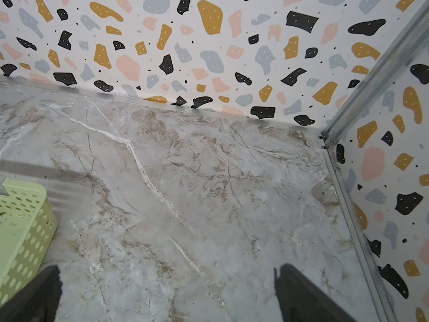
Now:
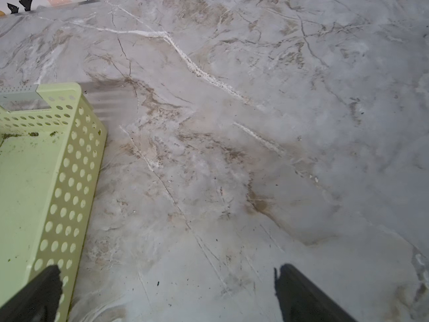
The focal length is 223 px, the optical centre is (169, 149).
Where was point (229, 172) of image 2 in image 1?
[158, 285]
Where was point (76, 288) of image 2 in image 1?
out of view
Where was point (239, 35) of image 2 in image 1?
[185, 162]
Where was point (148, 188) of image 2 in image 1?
[85, 291]
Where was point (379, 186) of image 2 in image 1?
[263, 315]
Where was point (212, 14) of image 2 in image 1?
[168, 137]
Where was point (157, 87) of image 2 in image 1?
[112, 189]
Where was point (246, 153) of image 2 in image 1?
[175, 269]
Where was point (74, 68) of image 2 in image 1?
[39, 150]
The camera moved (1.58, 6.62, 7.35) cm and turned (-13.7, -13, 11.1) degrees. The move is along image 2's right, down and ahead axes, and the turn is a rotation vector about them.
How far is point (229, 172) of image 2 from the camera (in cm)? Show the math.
In image 1: (158, 285)
Lens distortion: small, but non-square pixels can throw off triangulation
Depth ≈ 25.8 cm
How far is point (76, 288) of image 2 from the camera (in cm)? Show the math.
In image 1: out of view, so can't triangulate
Depth ≈ 24.5 cm
